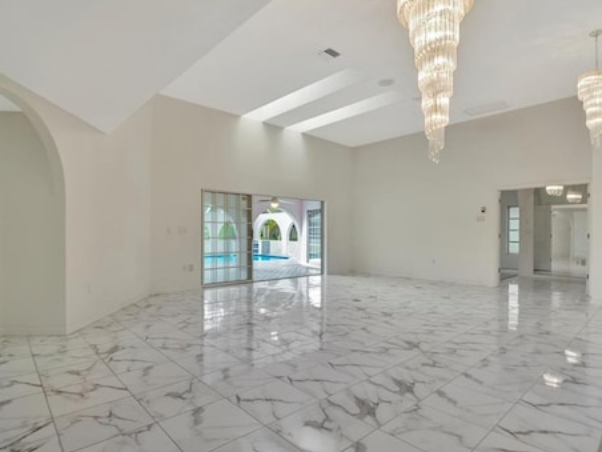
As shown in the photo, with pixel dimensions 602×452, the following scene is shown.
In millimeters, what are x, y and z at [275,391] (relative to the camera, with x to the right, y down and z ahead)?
(-196, 1261, 2560)

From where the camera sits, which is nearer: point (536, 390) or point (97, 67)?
point (536, 390)

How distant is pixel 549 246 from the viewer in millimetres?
10201

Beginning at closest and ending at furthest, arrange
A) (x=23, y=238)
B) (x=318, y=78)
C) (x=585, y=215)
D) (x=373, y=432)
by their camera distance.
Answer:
1. (x=373, y=432)
2. (x=23, y=238)
3. (x=318, y=78)
4. (x=585, y=215)

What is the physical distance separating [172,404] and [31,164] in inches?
136

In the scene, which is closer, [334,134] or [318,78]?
[318,78]

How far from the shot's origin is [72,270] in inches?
163

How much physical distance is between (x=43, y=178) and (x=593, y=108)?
7.03 m

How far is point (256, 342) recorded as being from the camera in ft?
12.3

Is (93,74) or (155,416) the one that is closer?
(155,416)

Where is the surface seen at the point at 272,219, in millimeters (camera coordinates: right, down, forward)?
(-1703, -385, 20329)

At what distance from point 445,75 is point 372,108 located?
398 centimetres

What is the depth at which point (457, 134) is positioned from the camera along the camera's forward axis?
812 cm

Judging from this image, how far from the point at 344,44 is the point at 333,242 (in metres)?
5.97

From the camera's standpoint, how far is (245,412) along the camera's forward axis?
7.36ft

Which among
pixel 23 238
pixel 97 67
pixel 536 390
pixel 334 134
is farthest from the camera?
pixel 334 134

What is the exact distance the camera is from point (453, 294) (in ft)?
21.9

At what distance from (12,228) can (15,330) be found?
1.19 metres

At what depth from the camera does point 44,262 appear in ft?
13.2

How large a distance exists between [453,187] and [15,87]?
8136 mm

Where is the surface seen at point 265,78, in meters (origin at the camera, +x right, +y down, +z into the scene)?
(-0.59, -2.47, 5.71)

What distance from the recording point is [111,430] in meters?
2.06

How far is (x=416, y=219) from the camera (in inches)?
351
